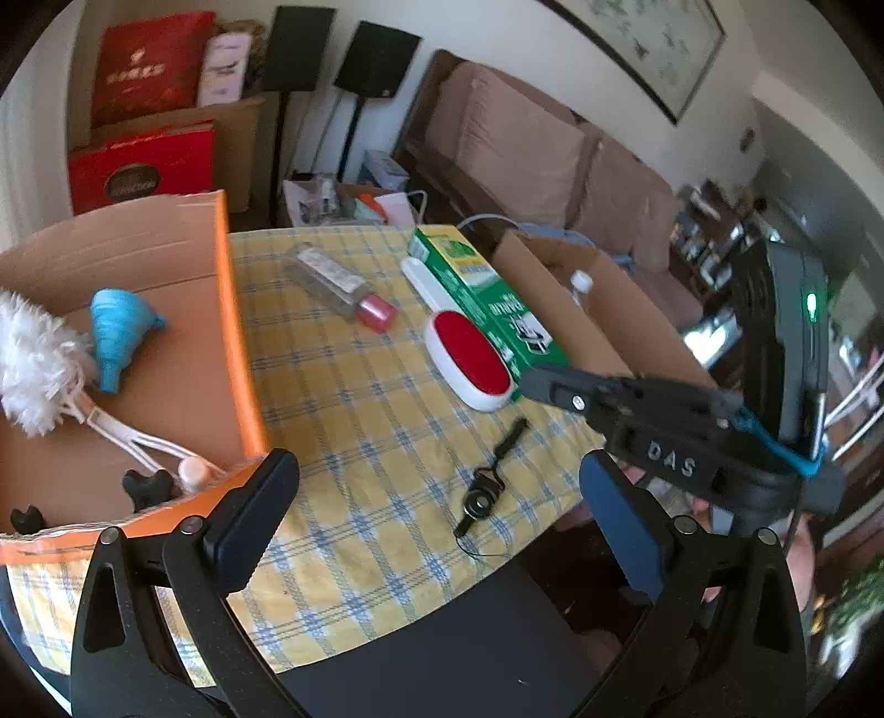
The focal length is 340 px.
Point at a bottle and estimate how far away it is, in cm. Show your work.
Position in the image: (342, 290)
Endpoints: (328, 306), (351, 272)
Size in the image = √((351 - 328)² + (306 - 272)²) = 41 px
Actual size ≈ 3.8 cm
Distance = focal length × actual size / size in the image = 340 × 3.8 / 41 = 31.5 cm
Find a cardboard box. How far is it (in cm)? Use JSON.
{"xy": [185, 390], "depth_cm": 20.1}
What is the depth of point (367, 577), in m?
0.175
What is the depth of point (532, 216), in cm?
105.0
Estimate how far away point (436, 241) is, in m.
0.379
